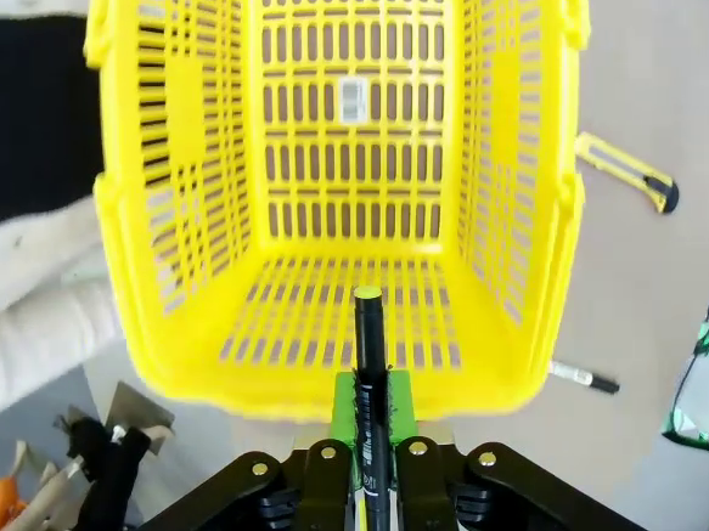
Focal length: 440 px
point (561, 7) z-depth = 17.4 cm.
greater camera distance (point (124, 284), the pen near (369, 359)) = Point (124, 284).
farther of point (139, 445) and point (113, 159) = Point (139, 445).
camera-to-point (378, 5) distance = 33.5 cm.
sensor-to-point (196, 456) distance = 176.6 cm.
